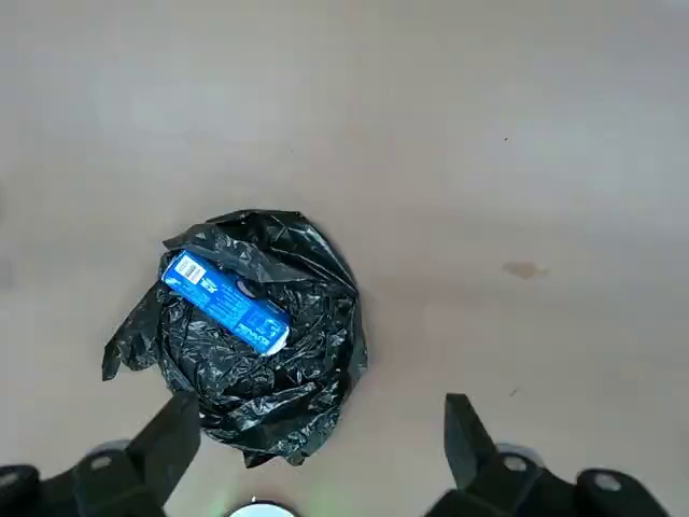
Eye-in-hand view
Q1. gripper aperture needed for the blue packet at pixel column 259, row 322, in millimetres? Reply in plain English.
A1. The blue packet at pixel column 259, row 322 measures 58 millimetres across.

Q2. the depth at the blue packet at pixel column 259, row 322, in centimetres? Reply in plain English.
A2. The blue packet at pixel column 259, row 322 lies at roughly 57.5 centimetres from the camera.

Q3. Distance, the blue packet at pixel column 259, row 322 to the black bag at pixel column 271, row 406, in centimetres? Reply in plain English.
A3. Between the blue packet at pixel column 259, row 322 and the black bag at pixel column 271, row 406, the distance is 14.9 centimetres.

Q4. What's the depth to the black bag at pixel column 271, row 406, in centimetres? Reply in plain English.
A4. The black bag at pixel column 271, row 406 has a depth from the camera of 63.5 centimetres.

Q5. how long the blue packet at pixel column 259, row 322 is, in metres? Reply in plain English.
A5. Tip to tip, the blue packet at pixel column 259, row 322 measures about 0.187 metres.

